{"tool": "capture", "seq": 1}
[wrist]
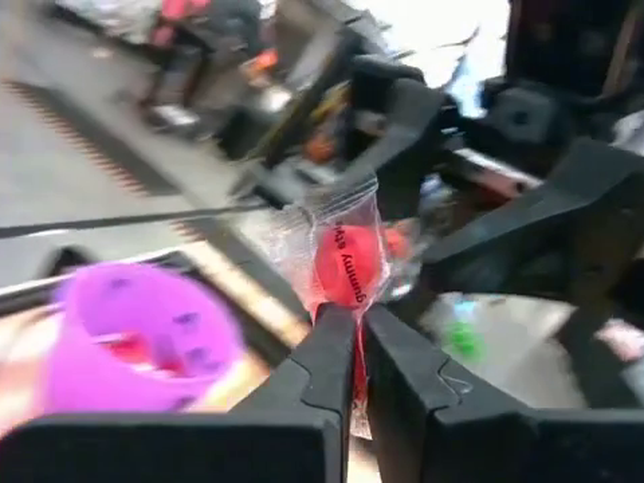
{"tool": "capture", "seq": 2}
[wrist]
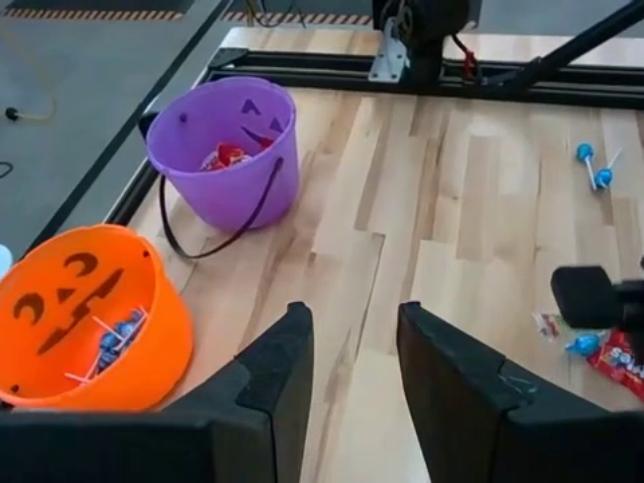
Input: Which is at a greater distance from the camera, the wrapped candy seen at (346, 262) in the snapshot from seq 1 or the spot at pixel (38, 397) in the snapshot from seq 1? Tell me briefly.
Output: the spot at pixel (38, 397) in the snapshot from seq 1
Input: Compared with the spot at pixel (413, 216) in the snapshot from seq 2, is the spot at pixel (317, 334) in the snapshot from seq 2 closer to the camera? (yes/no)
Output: Yes.
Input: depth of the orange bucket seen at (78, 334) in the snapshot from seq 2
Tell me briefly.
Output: Looks like 0.49 metres.
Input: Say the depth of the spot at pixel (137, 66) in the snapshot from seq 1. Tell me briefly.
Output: I'd estimate 5.13 metres.
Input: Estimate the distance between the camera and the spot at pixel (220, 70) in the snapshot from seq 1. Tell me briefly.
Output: 4.58 metres, roughly.
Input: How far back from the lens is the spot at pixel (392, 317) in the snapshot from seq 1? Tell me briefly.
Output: It's about 0.10 metres away.
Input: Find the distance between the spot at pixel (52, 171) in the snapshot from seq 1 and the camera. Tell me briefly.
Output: Somewhere near 2.47 metres.
